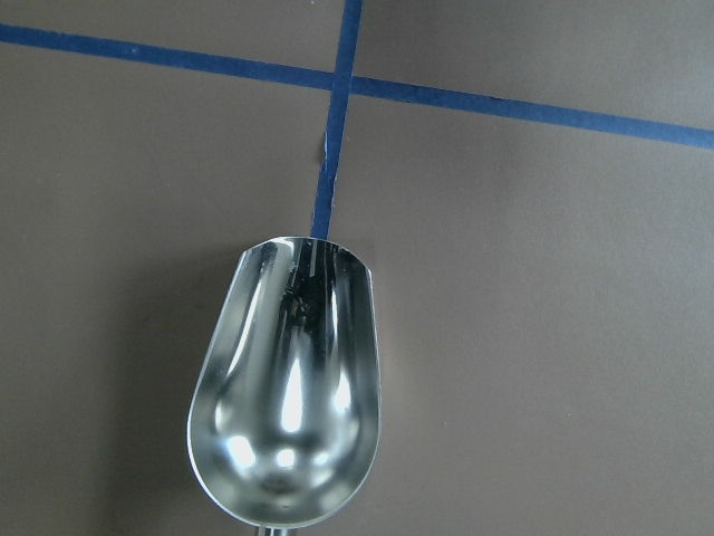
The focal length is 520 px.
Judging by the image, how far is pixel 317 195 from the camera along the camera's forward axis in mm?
299

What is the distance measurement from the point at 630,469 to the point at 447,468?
4.37 inches

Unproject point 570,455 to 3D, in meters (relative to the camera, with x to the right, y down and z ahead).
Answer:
(0.127, 0.113, 0.310)

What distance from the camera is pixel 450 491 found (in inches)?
12.19

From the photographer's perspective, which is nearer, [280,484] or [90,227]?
[280,484]

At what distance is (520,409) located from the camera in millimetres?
308

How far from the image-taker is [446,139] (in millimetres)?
298

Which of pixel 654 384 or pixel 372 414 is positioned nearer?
pixel 372 414

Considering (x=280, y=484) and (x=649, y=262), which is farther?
(x=649, y=262)

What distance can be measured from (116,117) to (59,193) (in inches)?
2.16

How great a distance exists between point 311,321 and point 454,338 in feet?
0.283

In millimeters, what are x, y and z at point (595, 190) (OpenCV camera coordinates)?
(138, -44, 301)

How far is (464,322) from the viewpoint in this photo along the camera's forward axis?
0.304 m

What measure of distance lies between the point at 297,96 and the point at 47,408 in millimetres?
234

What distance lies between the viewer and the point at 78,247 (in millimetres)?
299

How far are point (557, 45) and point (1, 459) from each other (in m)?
0.406

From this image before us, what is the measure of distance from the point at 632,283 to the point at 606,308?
0.021 meters

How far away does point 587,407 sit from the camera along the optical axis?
308 mm

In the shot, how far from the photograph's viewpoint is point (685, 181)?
30.2cm

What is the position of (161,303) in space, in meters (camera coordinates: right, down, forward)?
(-0.115, 0.021, 0.301)

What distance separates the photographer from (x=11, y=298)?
0.983ft
